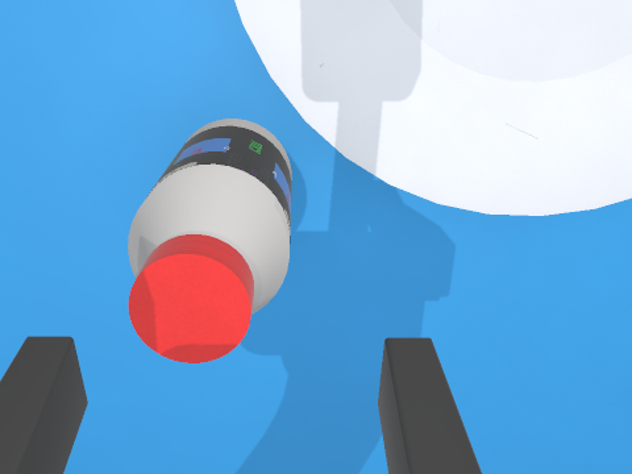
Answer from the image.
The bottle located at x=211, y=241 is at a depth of 16.2 centimeters.
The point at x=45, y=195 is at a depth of 27.0 centimeters.
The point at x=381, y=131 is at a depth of 25.0 centimeters.
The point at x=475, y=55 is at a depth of 25.0 centimeters.
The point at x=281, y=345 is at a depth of 29.9 centimeters.
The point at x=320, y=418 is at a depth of 31.4 centimeters.
